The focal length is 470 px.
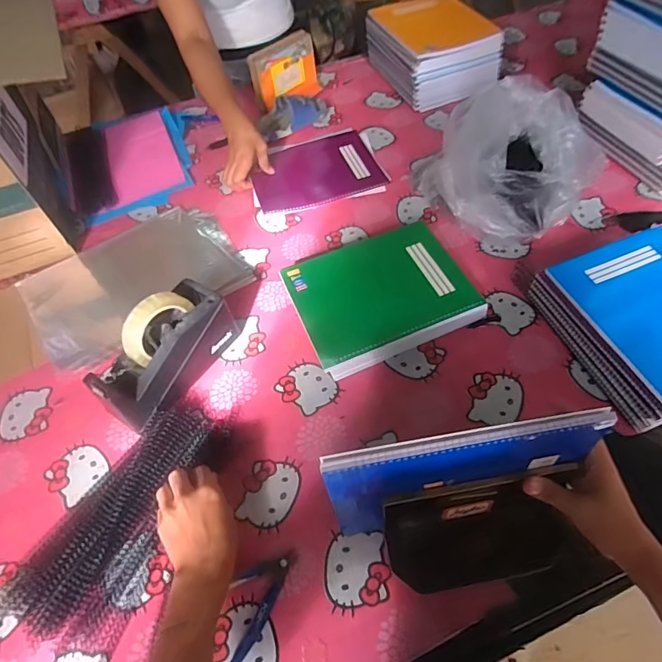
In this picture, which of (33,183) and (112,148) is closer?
(33,183)

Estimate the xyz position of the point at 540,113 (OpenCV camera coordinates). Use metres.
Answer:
(0.365, -0.377, 0.811)

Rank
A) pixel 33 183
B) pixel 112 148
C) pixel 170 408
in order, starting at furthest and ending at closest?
pixel 112 148 → pixel 33 183 → pixel 170 408

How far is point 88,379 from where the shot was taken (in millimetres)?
606

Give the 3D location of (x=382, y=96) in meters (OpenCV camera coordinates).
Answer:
(0.122, -0.542, 1.107)

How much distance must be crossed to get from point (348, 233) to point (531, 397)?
42.5cm

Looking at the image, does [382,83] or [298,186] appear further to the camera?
[382,83]

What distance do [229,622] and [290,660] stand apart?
77mm

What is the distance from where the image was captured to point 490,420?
0.603 meters

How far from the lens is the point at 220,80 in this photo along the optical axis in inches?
37.54

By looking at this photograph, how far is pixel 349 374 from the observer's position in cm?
66.9

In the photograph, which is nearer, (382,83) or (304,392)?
(304,392)

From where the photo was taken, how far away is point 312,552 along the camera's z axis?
1.735 ft

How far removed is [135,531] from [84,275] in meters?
0.555

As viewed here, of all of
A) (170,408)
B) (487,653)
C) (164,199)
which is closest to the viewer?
(487,653)

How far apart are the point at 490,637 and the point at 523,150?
0.777 m

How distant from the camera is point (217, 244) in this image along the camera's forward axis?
843 mm

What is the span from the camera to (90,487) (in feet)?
2.009

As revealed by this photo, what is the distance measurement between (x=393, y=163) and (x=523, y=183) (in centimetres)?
32.7

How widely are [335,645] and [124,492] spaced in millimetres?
303

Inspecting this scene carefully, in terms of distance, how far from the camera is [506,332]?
2.235 ft

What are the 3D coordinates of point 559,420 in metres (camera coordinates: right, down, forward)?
(0.194, 0.075, 0.380)

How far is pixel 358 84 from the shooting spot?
1151 mm
